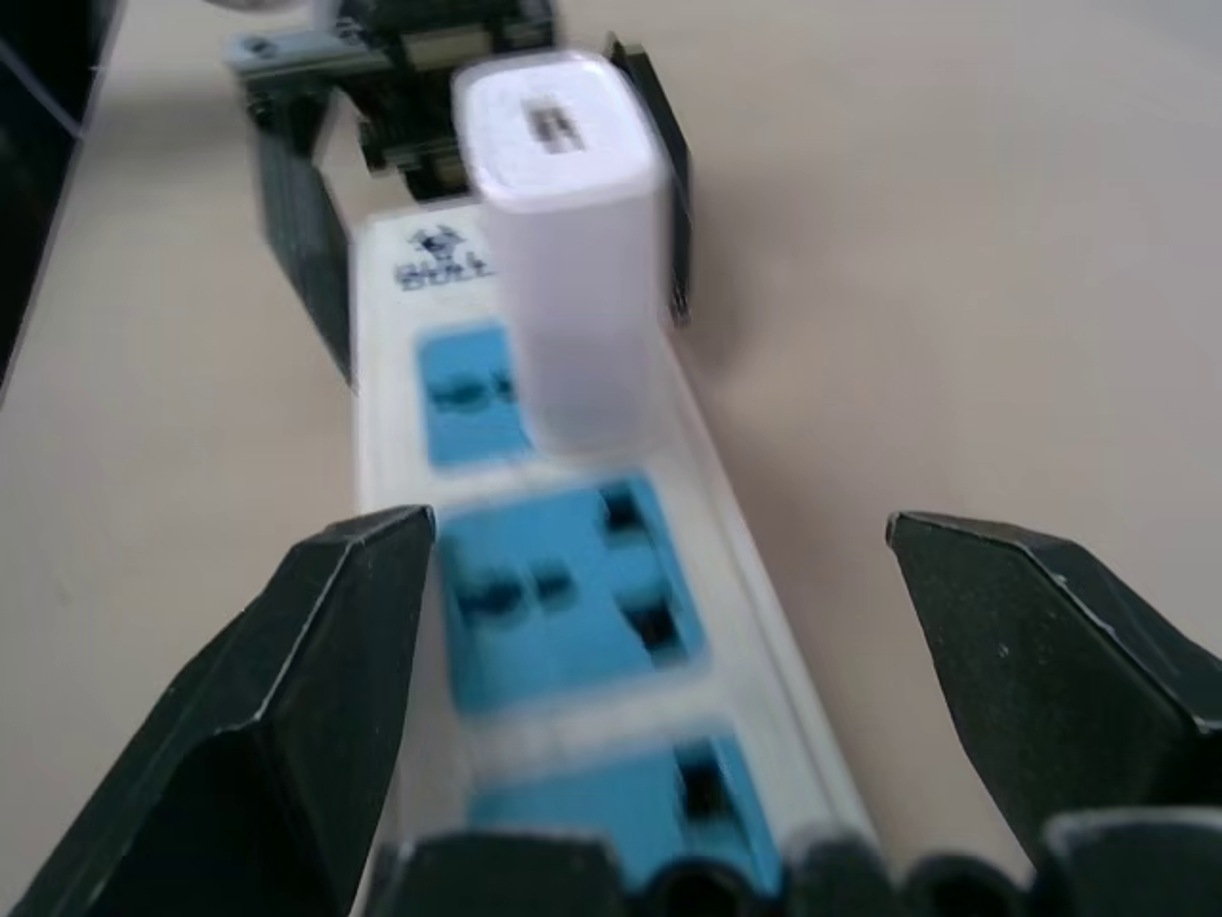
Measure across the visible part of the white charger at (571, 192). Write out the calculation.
Physical size ~ 6.3 cm
Edge pixels: (540, 54), (630, 445)
Size in the image = sqrt((630 - 540)**2 + (445 - 54)**2) = 401 px
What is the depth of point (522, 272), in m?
0.102
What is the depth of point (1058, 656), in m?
0.069
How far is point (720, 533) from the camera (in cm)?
11.6
